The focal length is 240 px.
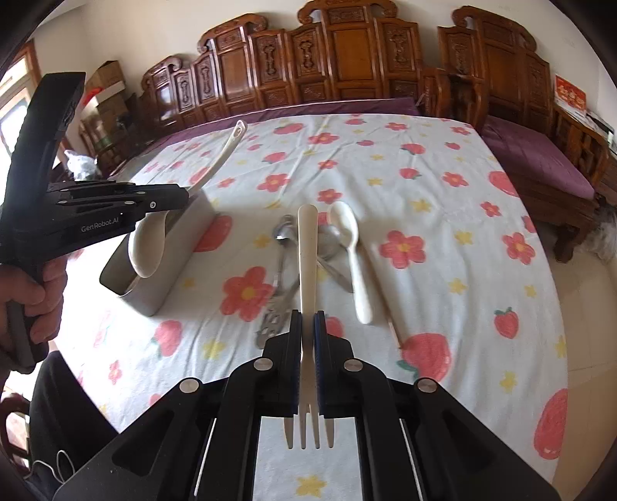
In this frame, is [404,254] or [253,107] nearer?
[404,254]

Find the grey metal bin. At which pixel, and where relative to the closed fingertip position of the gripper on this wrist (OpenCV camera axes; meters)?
(181, 247), offset (-0.173, -0.054, 0.165)

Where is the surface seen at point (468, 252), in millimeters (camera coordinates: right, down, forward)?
(187, -9, 230)

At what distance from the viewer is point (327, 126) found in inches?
20.19

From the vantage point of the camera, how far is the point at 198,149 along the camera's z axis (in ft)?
2.02

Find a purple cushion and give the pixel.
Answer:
(540, 158)

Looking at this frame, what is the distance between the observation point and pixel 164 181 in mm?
524

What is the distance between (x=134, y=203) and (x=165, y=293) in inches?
7.82

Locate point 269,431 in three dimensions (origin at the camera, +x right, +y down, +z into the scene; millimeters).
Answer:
(-32, 146, 162)

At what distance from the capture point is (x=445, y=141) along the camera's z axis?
15.56 inches

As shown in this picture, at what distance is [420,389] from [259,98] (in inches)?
58.61

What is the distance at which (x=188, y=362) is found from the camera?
21.3 cm

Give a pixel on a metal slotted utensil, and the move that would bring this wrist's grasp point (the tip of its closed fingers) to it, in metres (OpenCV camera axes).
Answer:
[274, 316], offset (-0.034, 0.020, 0.101)

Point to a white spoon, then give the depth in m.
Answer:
(349, 239), 0.272 m

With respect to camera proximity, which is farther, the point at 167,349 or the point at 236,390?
the point at 167,349

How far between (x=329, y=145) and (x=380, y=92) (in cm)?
84.4

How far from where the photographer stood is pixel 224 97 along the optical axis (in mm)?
1176

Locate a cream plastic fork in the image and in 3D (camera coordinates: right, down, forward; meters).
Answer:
(307, 254), at (0.000, -0.003, 0.136)

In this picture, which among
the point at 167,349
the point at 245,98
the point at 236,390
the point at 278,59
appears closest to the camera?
the point at 236,390

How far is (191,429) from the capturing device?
0.165 feet

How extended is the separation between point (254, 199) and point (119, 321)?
29.1 centimetres

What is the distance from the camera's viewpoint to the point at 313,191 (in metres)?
0.35

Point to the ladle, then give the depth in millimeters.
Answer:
[149, 243], 164 millimeters
